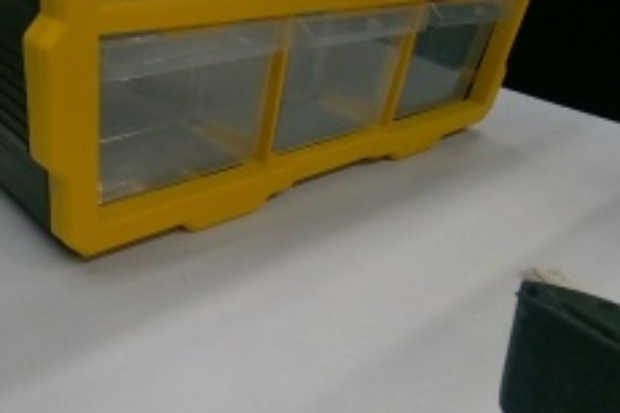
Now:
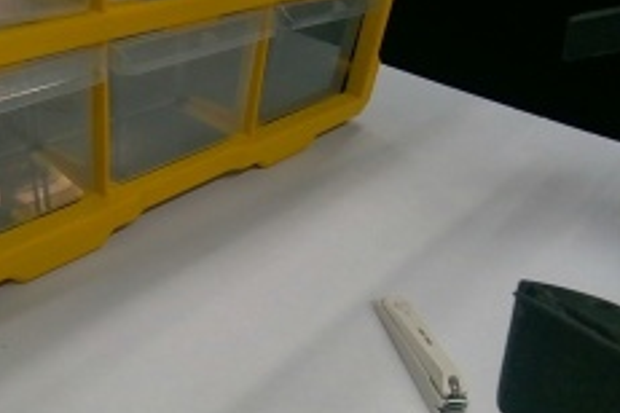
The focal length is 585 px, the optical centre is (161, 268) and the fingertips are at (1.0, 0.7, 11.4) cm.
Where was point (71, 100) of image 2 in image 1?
[241, 75]
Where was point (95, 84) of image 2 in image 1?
[277, 52]
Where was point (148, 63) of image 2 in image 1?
[327, 38]
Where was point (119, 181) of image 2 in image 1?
[278, 151]
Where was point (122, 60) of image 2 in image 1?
[304, 33]
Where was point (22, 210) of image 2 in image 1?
[194, 168]
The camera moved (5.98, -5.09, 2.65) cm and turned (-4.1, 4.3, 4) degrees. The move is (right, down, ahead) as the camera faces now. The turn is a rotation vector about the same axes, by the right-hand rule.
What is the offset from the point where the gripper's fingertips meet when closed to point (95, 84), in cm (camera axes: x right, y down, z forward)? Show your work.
In image 1: (277, 52)
Lens distortion: small
Without the rotation = (277, 52) rotated by (4.1, -4.3, -4) degrees = (218, 0)
Disparity in x = 218 - 95 = 123 px
Pixels from centre = 218 - 161 = 57 px
Depth = (focal length * move right - pixels from centre * move ahead) / disparity = (585 * 5.98 - 57 * 2.65) / 123 = (3498.3 - 151.05) / 123 = 3347.25 / 123 = 27.2 cm
Right of the camera = (x - centre x) * depth / focal length = (95 - 161) * 27.2 / 585 = -3.1 cm
Down from the camera = (y - centre y) * depth / focal length = (84 - 268) * 27.2 / 585 = -8.6 cm
Offset = (right, down, depth) - fingertips = (-3.1, -8.6, 27.2) - (1.0, 0.7, 11.4) = (-4.1, -9.3, 15.8) cm
Between the fingers? no
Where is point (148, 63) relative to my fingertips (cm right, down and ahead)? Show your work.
In image 1: (327, 38)
Lens distortion: small
Without the rotation = (327, 38) rotated by (4.1, -4.3, -4) degrees = (267, -17)
Disparity in x = 267 - 148 = 119 px
Pixels from centre = 267 - 161 = 106 px
Depth = (focal length * move right - pixels from centre * move ahead) / disparity = (585 * 5.98 - 106 * 2.65) / 119 = (3498.3 - 280.9) / 119 = 3217.4 / 119 = 27.0 cm
Right of the camera = (x - centre x) * depth / focal length = (148 - 161) * 27.0 / 585 = -0.6 cm
Down from the camera = (y - centre y) * depth / focal length = (63 - 268) * 27.0 / 585 = -9.5 cm
Offset = (right, down, depth) - fingertips = (-0.6, -9.5, 27.0) - (1.0, 0.7, 11.4) = (-1.6, -10.2, 15.6) cm
Between the fingers? no
